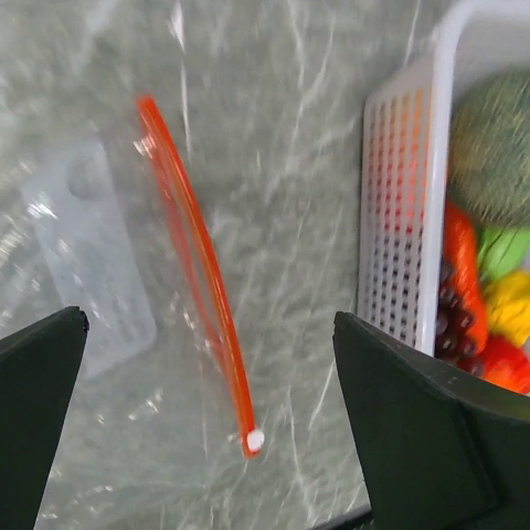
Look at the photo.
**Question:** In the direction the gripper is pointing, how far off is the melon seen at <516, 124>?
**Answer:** roughly 17.5 cm

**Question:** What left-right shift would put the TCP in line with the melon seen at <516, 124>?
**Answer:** right: 19.6 cm

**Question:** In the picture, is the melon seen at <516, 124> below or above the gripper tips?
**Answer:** above

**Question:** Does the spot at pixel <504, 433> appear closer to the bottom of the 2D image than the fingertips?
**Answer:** yes

